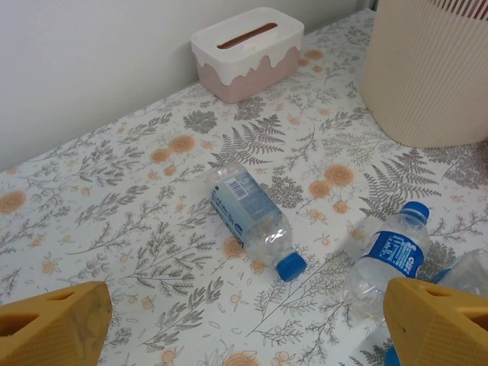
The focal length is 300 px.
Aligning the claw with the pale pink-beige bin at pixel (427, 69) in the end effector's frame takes 223 millimetres to the right and 42 millimetres up.
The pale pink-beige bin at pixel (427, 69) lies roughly 394 millimetres from the fingertips.
